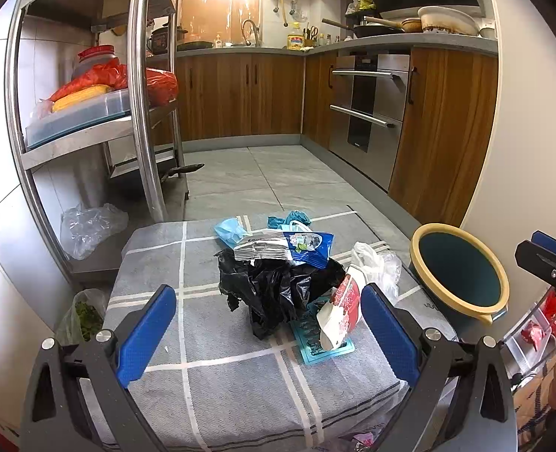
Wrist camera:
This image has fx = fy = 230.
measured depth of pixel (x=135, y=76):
28 centimeters.
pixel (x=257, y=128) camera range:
164 centimeters.
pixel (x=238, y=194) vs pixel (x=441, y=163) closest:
Pixel (x=441, y=163).
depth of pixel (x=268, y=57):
133 centimeters.
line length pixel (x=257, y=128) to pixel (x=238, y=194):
83 centimeters.
